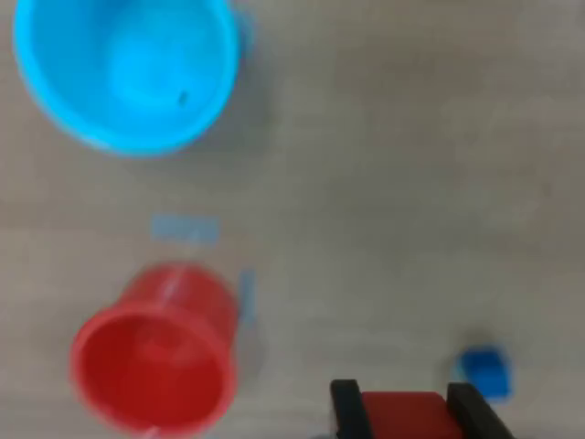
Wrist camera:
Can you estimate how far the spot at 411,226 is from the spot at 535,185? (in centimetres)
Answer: About 7.6 centimetres.
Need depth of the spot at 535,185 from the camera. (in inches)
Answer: About 13.4 inches.
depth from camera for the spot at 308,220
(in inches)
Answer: About 14.1 inches.
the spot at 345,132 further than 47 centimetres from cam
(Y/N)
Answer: N.
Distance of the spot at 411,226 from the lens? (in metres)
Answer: About 0.355 metres.
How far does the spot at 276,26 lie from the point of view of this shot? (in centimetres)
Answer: About 31.4 centimetres.
